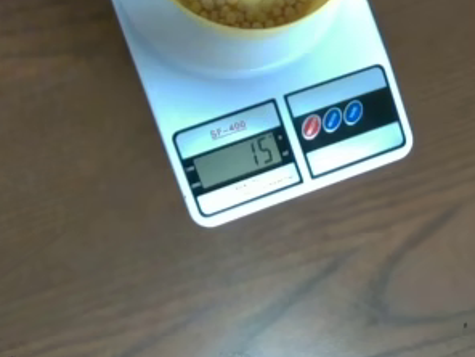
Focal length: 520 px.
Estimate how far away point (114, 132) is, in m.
0.335
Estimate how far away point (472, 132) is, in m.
0.364
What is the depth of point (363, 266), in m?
0.351
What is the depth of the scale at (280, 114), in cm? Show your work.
Actual size ≈ 15.0 cm
Opposite edges: (143, 84), (366, 3)
Size in the image = √((366 - 143)² + (84 - 3)²) = 237 px
Distance = focal length × actual size / size in the image = 520 × 15.0 / 237 = 32.9 cm
